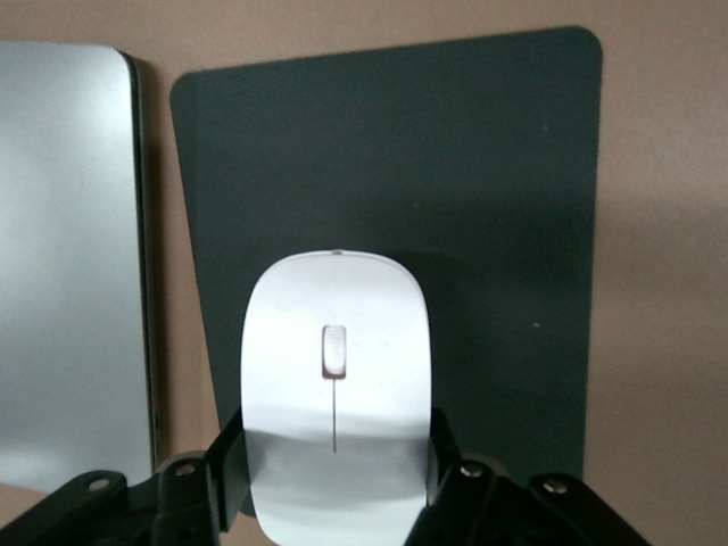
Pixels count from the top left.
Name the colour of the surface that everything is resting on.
Tan or light brown.
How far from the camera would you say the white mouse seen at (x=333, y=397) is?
Approximately 5.1 inches.
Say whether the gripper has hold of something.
Yes, it does.
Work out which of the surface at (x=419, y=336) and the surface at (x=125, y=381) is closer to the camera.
The surface at (x=419, y=336), I think.
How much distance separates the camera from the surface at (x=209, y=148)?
The camera is 7.1 inches from the surface at (x=209, y=148).
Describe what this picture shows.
A black gripper holds a white computer mouse over a dark mouse pad on a tan surface, with a flat silver object to the left.
